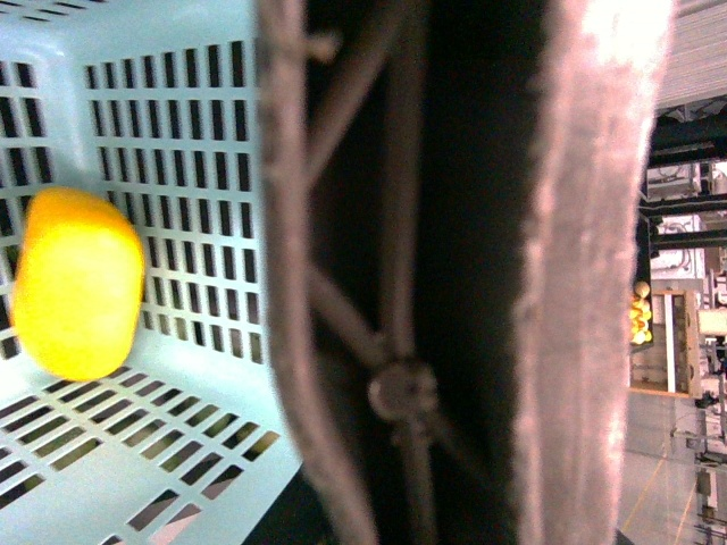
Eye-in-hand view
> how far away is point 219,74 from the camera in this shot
23.6 cm
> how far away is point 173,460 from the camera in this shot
23.5 cm
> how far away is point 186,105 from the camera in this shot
24.6 cm
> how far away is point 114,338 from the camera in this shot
26.6 cm
